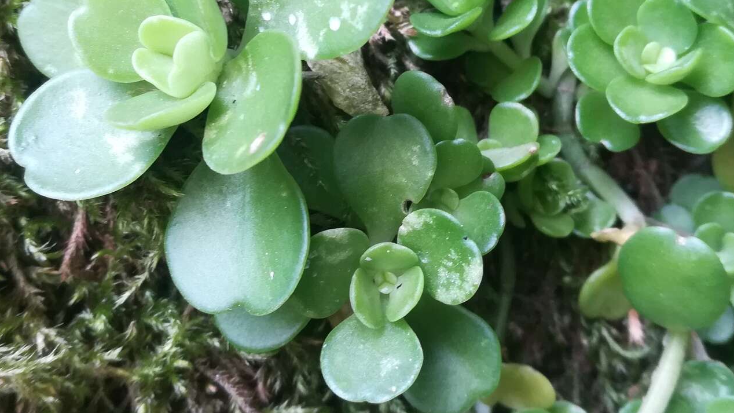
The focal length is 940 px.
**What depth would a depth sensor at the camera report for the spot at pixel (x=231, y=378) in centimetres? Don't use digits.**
sixteen centimetres

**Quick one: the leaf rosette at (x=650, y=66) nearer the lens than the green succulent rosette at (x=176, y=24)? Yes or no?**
no

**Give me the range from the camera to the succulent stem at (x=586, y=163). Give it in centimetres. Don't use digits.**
seventeen centimetres

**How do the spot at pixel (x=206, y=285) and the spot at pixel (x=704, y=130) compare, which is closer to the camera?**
the spot at pixel (x=206, y=285)

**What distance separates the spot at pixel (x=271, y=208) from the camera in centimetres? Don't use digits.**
thirteen centimetres

